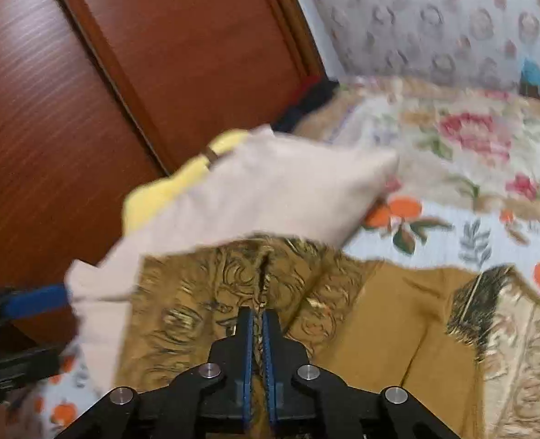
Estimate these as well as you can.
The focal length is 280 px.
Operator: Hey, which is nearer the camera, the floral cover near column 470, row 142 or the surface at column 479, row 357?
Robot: the surface at column 479, row 357
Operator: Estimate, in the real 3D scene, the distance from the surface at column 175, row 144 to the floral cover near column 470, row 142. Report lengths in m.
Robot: approx. 0.850 m
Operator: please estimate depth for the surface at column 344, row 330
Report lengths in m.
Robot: approx. 0.139 m
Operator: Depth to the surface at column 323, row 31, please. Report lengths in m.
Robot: approx. 1.723 m
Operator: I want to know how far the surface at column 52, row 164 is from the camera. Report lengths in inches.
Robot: approx. 21.6 in
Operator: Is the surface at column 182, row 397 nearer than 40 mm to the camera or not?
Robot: nope
